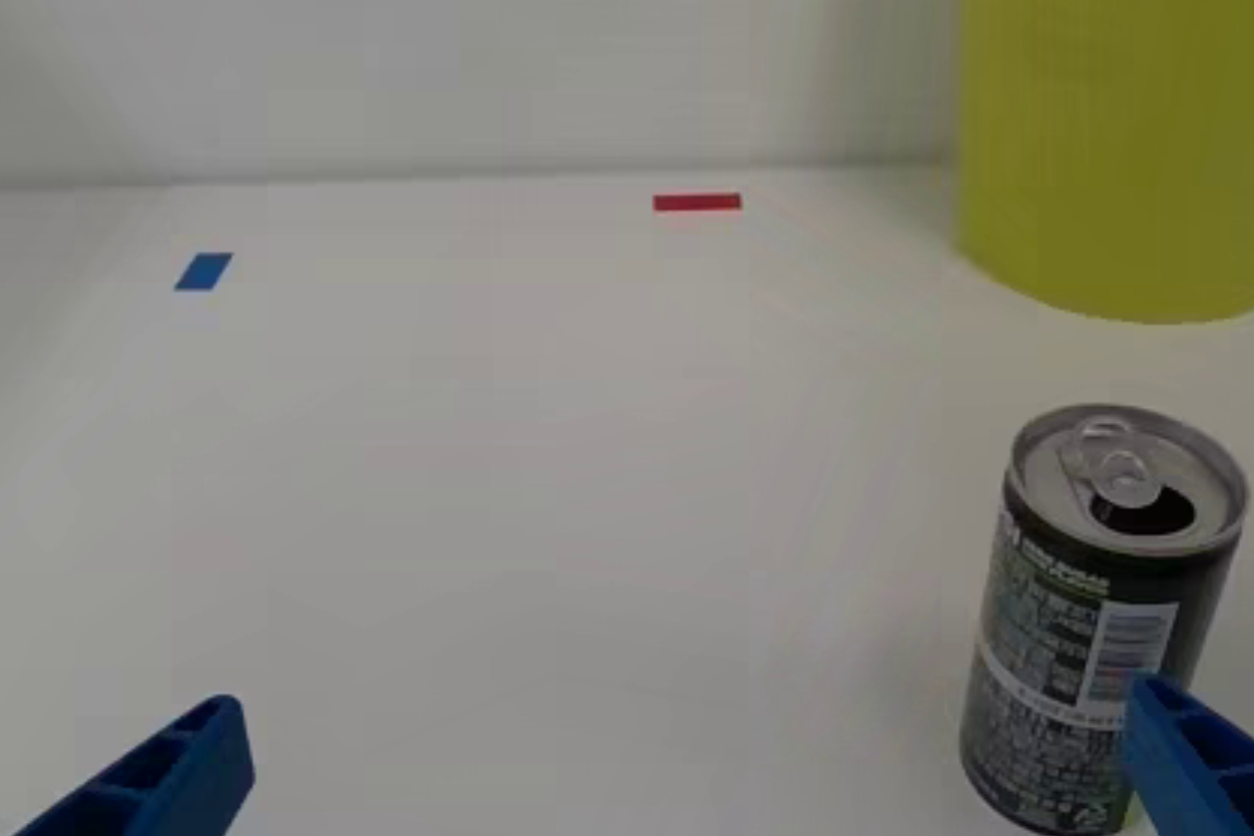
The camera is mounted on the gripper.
The real-world width of the can is close to forty-nine millimetres.
The z-distance from the camera to the can is two hundred fifty-eight millimetres.
Measured end to end, the can is approximately one hundred ten millimetres.
